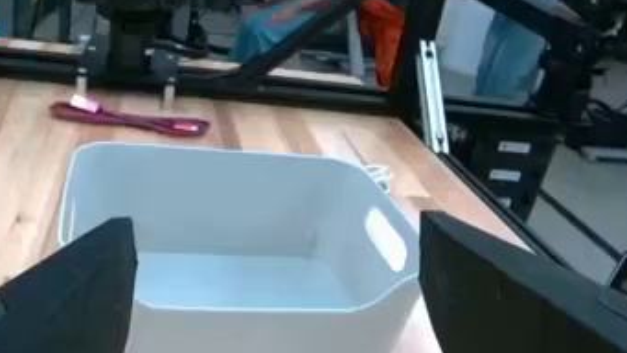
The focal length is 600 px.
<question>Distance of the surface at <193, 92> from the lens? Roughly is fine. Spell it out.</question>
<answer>Seventy-four centimetres.</answer>
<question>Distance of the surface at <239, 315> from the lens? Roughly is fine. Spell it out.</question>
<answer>Twenty-eight centimetres.</answer>
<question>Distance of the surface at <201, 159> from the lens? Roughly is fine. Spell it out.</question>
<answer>Thirty-eight centimetres.</answer>
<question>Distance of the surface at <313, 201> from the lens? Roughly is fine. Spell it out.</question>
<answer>Forty-two centimetres.</answer>
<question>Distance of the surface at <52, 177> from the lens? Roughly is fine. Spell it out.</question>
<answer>Forty-seven centimetres.</answer>
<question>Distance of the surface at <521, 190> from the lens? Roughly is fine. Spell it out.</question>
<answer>Ninety centimetres.</answer>
